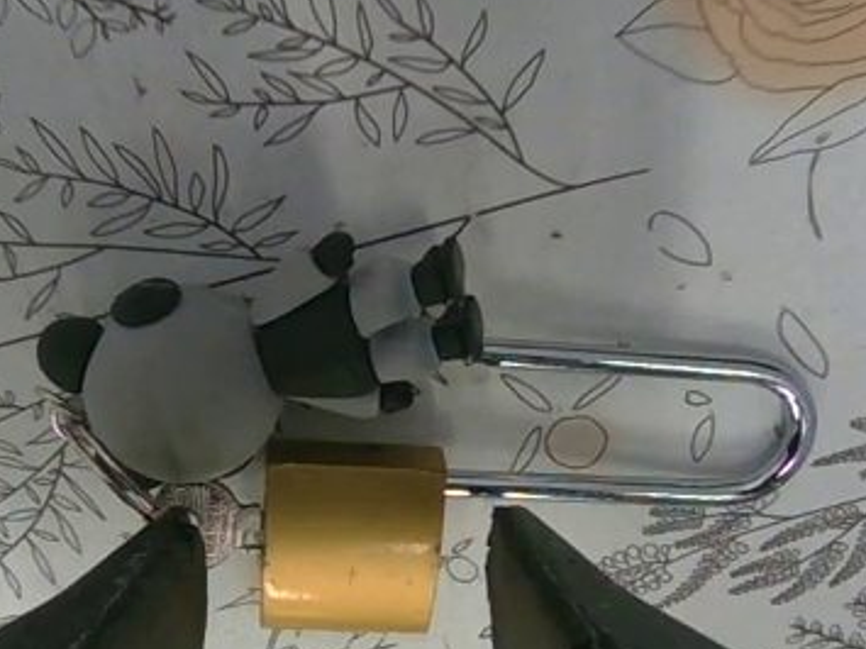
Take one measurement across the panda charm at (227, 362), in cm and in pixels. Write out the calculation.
Actual size ≈ 5.3 cm
Edge pixels: (83, 415), (461, 277)
Size in the image = sqrt((461 - 83)^2 + (415 - 277)^2) = 402 px
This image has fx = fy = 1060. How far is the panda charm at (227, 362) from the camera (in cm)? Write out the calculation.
Distance from the camera = focal length * actual size / size in the image = 1060 * 5.3 / 402 = 14.0 cm
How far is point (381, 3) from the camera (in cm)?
13.2
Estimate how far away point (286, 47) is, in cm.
13.4
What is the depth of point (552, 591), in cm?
10.7
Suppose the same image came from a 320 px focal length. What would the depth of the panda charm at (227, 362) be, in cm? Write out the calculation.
Distance from the camera = focal length * actual size / size in the image = 320 * 5.3 / 402 = 4.2 cm
